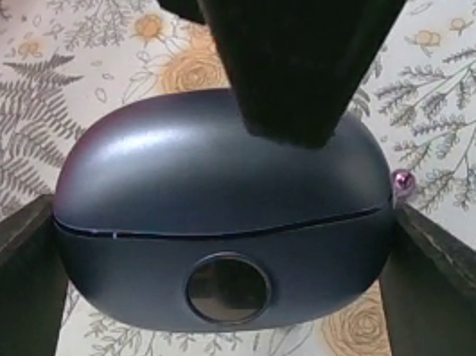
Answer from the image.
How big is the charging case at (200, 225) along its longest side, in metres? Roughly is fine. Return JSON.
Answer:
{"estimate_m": 0.06}
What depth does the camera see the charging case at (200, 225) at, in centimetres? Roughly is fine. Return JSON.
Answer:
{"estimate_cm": 12}
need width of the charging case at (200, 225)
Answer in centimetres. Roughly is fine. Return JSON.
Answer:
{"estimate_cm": 4}
